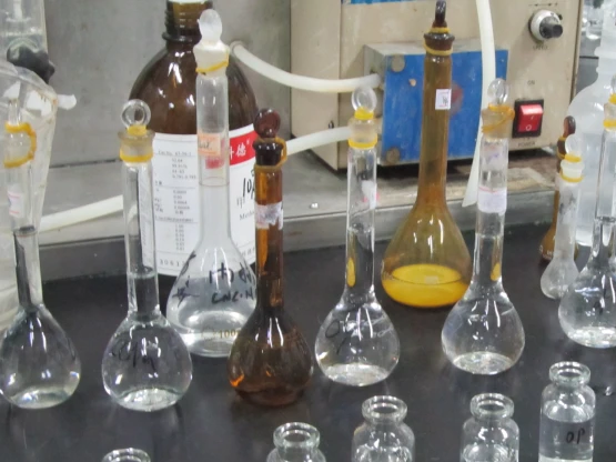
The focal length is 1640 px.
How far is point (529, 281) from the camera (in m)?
0.906
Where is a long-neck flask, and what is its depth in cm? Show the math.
Pixel: (215, 252)
Endpoints: (212, 9), (212, 355)
Size in pixels = 355 - 9 = 346 px
True size: about 16.9 cm
Distance = focal length * true size / size in pixels = 1640 * 16.9 / 346 = 80.1 cm
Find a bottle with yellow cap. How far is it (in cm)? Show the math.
Pixel: (144, 327)
Endpoints: (133, 100), (149, 409)
Size in pixels = sqrt((149 - 133)^2 + (409 - 100)^2) = 309 px
True size: about 14.0 cm
Distance = focal length * true size / size in pixels = 1640 * 14.0 / 309 = 74.3 cm
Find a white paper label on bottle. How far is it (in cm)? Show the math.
Pixel: (188, 197)
Endpoints: (169, 274), (232, 130)
Size in pixels = sqrt((232 - 169)^2 + (274 - 130)^2) = 157 px
True size: about 8.0 cm
Distance = focal length * true size / size in pixels = 1640 * 8.0 / 157 = 83.6 cm
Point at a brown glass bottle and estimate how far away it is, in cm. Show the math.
Pixel: (270, 327)
Endpoints: (268, 109), (270, 404)
Size in pixels = sqrt((270 - 268)^2 + (404 - 109)^2) = 295 px
True size: about 13.5 cm
Distance = focal length * true size / size in pixels = 1640 * 13.5 / 295 = 75.1 cm
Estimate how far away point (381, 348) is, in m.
0.775
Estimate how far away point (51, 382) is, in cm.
74.6
